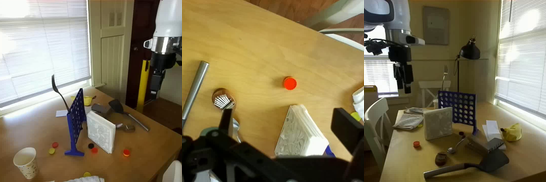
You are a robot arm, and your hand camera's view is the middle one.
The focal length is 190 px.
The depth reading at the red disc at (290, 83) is 19.1 in.
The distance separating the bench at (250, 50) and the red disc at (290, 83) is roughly 5.2 in.
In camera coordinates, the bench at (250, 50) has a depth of 17.9 in.
